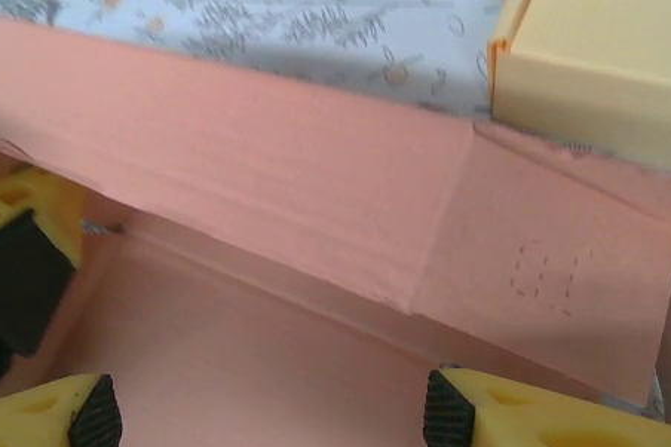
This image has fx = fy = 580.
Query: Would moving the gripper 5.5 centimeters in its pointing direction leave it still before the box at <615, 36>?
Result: Yes.
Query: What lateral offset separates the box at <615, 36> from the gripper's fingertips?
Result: Roughly 0.108 meters to the right for the box at <615, 36>.
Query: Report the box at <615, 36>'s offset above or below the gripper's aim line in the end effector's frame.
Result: The gripper's vertical error to the box at <615, 36>, expressed in its own frame, is 0.036 meters up.
